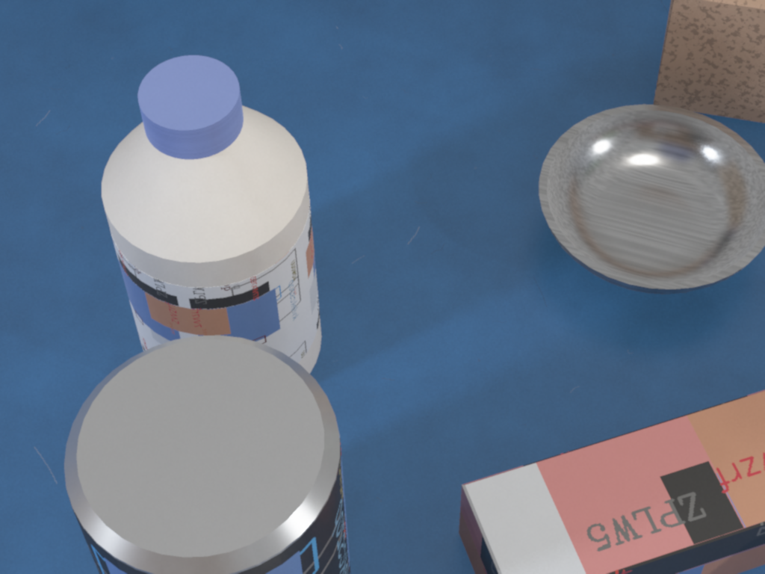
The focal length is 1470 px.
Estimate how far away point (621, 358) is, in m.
0.533
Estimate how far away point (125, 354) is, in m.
0.538
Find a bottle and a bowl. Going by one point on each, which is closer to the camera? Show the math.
Bottle: pixel (213, 216), depth ≈ 44.3 cm
Bowl: pixel (655, 198), depth ≈ 57.1 cm
Depths: 44.3 < 57.1
Answer: bottle
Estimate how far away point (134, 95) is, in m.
0.612
